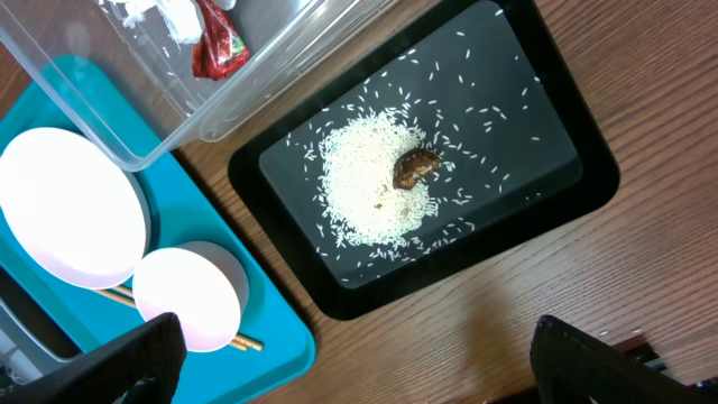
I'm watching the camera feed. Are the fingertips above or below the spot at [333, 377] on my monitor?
Above.
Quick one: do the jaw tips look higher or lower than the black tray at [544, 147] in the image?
Lower.
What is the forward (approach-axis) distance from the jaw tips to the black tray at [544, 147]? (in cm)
21.7 centimetres.
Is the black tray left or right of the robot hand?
Right.
